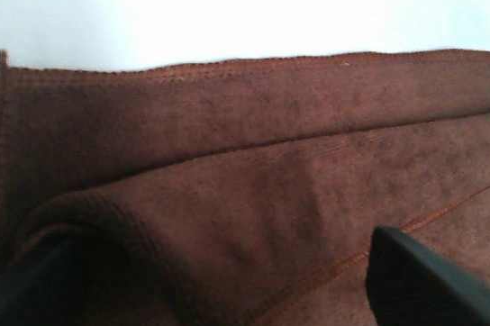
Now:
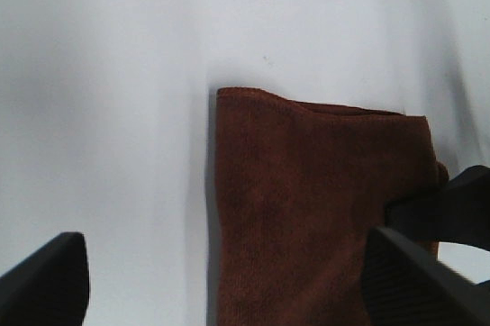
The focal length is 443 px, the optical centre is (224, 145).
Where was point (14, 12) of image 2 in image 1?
out of view
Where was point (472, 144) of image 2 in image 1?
out of view
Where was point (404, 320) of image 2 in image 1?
on the gripper
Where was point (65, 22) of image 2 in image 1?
out of view
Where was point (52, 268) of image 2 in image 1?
on the gripper
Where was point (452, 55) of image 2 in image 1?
out of view
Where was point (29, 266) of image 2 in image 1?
on the gripper
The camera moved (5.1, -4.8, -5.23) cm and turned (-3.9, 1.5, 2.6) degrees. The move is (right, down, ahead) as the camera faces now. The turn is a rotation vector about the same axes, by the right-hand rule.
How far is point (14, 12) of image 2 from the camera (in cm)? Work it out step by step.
Match in image 1: out of view, so can't triangulate
Depth by eye ≈ 19.7 cm
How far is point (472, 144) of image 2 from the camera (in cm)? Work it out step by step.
Match in image 1: out of view, so can't triangulate
Depth by eye ≈ 35.7 cm
